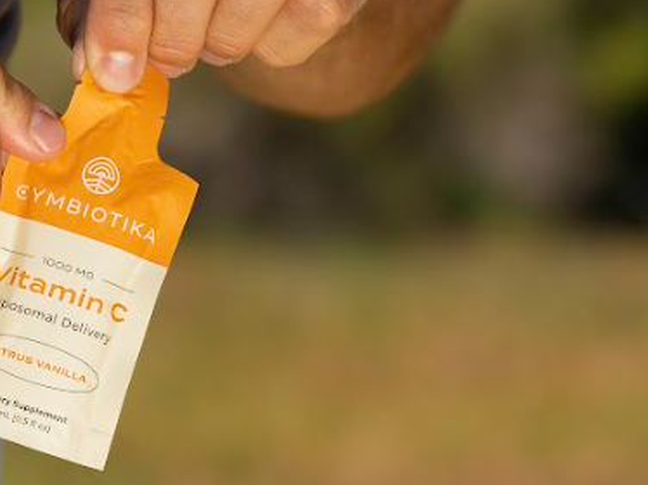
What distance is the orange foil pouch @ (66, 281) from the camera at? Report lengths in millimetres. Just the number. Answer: 637
